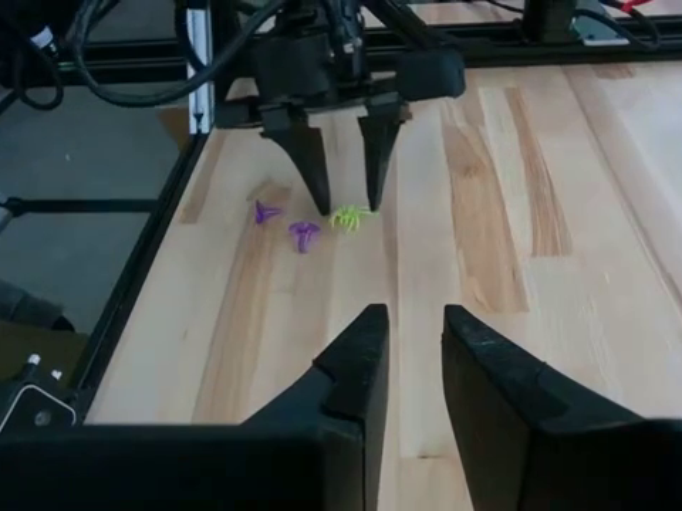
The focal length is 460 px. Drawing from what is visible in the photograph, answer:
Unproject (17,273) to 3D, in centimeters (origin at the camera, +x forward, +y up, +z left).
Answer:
(157.9, -5.8, 104.3)

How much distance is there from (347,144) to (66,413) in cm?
30.4

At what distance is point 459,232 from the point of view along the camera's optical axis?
349 millimetres

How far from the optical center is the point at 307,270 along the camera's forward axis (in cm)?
34.2

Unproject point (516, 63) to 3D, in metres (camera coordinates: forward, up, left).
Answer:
(0.500, 0.215, -0.197)

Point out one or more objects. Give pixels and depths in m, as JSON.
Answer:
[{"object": "spider", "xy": [350, 217], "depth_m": 0.372}]

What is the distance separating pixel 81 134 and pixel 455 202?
7.194 ft

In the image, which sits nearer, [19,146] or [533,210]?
[533,210]

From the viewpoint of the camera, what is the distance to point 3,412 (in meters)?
0.234

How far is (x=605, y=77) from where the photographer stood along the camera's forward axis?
1.551 ft

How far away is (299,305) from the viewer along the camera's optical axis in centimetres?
32.2

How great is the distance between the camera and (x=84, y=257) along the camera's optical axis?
1596mm

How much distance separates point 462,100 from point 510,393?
0.456 meters

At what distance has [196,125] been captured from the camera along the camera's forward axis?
474 millimetres

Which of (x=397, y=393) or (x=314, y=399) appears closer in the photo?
(x=314, y=399)

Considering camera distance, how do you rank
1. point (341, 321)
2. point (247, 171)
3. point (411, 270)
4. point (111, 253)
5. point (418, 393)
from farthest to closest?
point (111, 253), point (247, 171), point (411, 270), point (341, 321), point (418, 393)

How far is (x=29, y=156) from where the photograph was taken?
2040mm

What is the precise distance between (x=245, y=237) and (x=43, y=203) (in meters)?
1.770
